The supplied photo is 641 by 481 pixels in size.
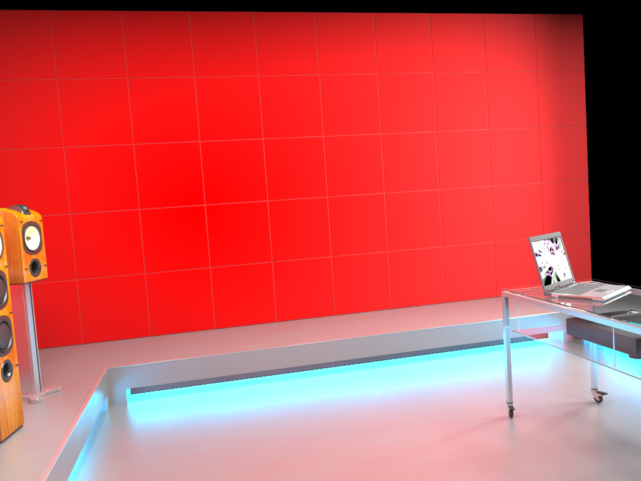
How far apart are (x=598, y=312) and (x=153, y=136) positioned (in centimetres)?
334

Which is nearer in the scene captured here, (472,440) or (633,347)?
(633,347)

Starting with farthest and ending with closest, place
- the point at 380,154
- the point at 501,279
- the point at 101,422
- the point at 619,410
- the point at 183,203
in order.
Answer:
the point at 501,279 > the point at 380,154 > the point at 183,203 > the point at 101,422 > the point at 619,410

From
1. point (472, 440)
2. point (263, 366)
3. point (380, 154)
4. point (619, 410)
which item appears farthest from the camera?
point (380, 154)

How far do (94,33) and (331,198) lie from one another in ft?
7.21

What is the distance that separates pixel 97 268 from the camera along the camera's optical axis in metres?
4.25

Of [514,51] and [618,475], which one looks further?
[514,51]

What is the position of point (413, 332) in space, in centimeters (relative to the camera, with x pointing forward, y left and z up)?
(399, -67, -66)

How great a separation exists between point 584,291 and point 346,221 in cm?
232

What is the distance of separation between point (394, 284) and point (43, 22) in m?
3.40

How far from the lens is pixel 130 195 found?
4270mm

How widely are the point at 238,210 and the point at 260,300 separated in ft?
2.46

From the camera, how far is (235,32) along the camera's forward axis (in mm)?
4381

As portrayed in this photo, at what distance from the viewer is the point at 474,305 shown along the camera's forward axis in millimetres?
4694

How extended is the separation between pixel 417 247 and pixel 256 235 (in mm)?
1398

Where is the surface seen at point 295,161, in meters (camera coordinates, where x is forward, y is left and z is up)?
(4.54, 0.21, 0.65)

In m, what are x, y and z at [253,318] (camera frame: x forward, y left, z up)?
(4.53, 0.54, -0.64)

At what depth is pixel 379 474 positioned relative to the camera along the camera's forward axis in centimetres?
245

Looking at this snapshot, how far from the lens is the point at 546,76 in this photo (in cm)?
500

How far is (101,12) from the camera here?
13.6ft

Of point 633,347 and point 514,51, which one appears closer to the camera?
point 633,347

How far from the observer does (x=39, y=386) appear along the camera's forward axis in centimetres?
305

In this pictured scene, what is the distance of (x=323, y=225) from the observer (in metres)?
4.62
